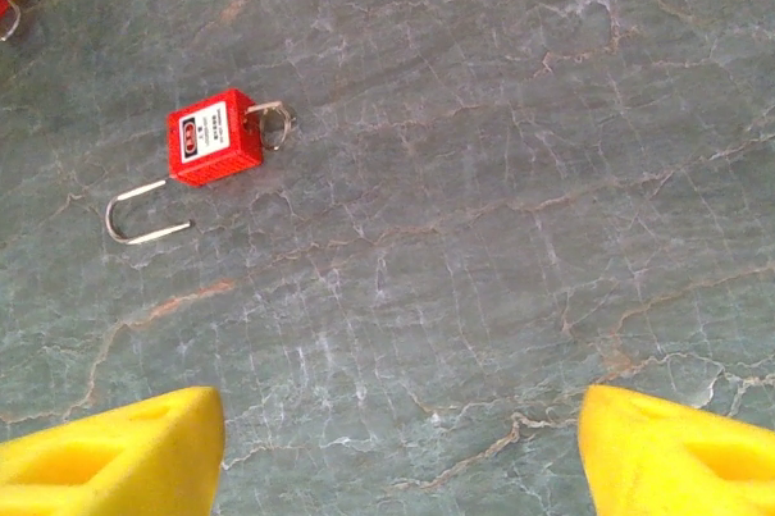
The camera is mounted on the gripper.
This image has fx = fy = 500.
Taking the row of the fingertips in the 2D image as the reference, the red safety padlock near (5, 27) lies above it.
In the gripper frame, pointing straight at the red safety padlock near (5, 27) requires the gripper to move up.
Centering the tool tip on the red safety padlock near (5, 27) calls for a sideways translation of 11.4 inches left.
